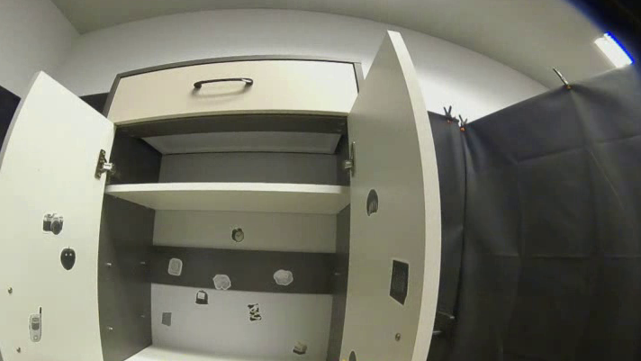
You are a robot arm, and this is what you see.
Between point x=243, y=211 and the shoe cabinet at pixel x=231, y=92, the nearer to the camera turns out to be the shoe cabinet at pixel x=231, y=92.
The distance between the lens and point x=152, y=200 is 20.3 in.
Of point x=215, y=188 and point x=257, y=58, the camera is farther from point x=257, y=58.
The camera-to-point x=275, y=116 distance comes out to 19.4 in.
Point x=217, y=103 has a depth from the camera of 18.4 in.
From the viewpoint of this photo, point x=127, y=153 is 20.4 in away.
